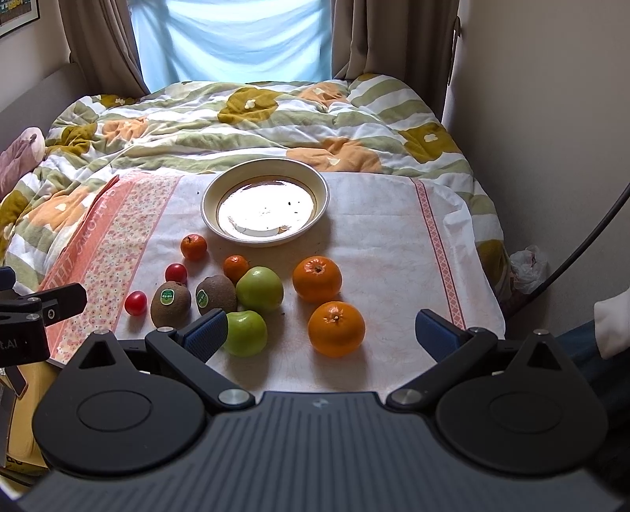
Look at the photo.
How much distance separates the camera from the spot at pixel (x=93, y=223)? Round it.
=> 18 inches
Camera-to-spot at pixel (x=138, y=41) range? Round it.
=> 47 inches
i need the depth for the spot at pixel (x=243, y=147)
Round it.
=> 37 inches
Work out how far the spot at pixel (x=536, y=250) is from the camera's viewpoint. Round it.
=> 29 inches
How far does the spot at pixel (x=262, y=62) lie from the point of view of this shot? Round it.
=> 56 inches
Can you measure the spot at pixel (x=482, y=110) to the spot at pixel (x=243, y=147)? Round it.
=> 39 inches
